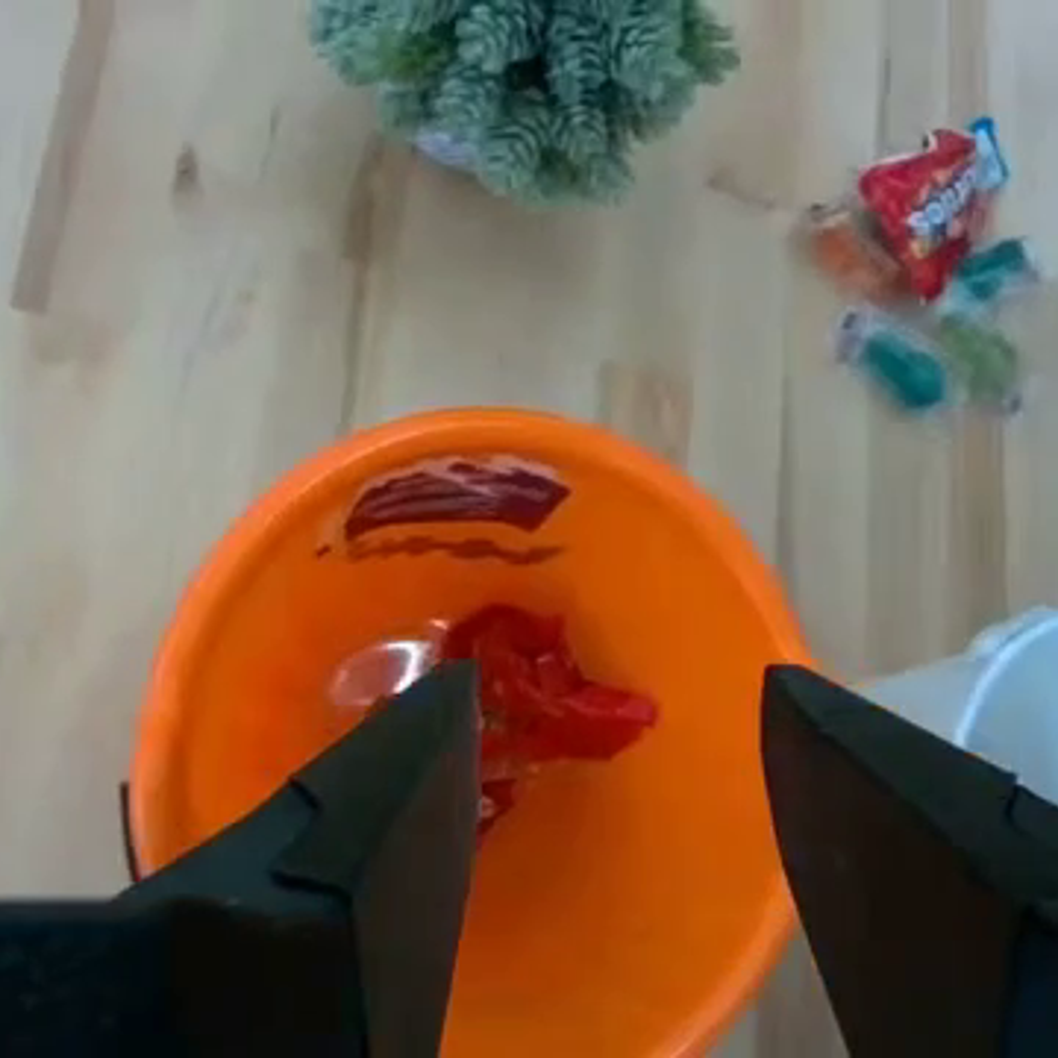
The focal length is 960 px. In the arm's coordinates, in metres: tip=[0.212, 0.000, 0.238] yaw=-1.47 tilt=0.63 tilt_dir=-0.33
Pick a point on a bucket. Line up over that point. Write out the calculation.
Bucket: pixel (459, 512)
Going straight down, the gripper lands at: (364, 736)
Error right in the image ~ 0.013 m
Error up in the image ~ 0.062 m
Image right, in the arm's axes = (cos(yaw), sin(yaw)) = (cos(-1.47), sin(-1.47)) = (0.101, -0.995)
Image up, in the arm's axes = (-sin(yaw), cos(yaw)) = (0.995, 0.101)
Move = error right * image right + error up * image up = 0.013 * (0.101, -0.995) + 0.062 * (0.995, 0.101) = (0.063, -0.007) m
Goal = tip + move = (0.212, 0.000) + (0.063, -0.007) = (0.275, -0.007) m
Distance to move = sqrt(0.063**2 + (-0.007)**2) = 0.063 m
Already lined up (within 0.02 m)? 0.063 >= 0.02, so no
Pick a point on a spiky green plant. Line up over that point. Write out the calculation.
Spiky green plant: pixel (545, 83)
Going straight down, the gripper lands at: (364, 736)
Error right in the image ~ 0.035 m
Error up in the image ~ 0.199 m
Image right, in the arm's axes = (cos(yaw), sin(yaw)) = (cos(-1.47), sin(-1.47)) = (0.101, -0.995)
Image up, in the arm's axes = (-sin(yaw), cos(yaw)) = (0.995, 0.101)
Move = error right * image right + error up * image up = 0.035 * (0.101, -0.995) + 0.199 * (0.995, 0.101) = (0.202, -0.015) m
Goal = tip + move = (0.212, 0.000) + (0.202, -0.015) = (0.414, -0.015) m
Distance to move = sqrt(0.202**2 + (-0.015)**2) = 0.203 m
Already lined up (within 0.02 m)? 0.203 >= 0.02, so no
